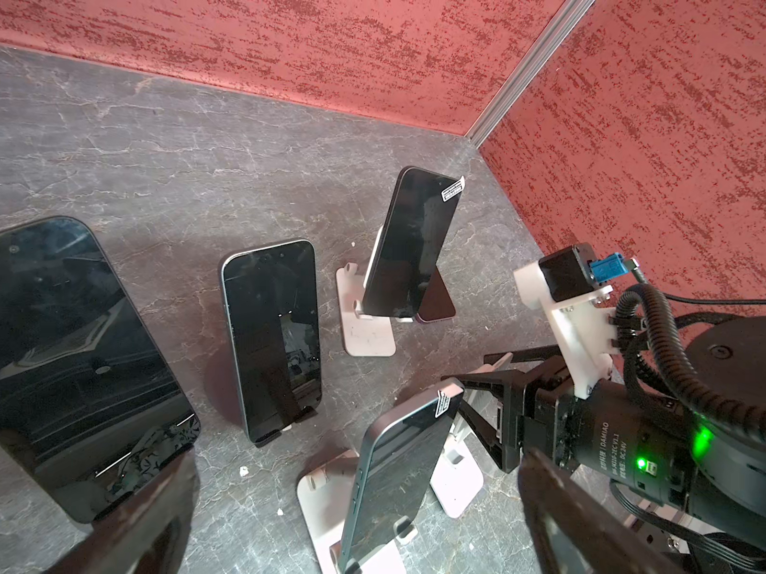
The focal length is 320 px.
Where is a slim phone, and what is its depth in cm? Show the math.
Pixel: (427, 194)
Edges: (385, 316), (434, 172)
Span in the image = √((434 − 385)² + (316 − 172)²) = 152 px
Physical span ≈ 14.5 cm
Depth = focal length × physical span ÷ span in the image = 320 × 14.5 ÷ 152 = 30.5 cm
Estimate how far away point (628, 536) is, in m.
0.064
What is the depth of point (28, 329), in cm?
14.6
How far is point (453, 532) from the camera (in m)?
0.320
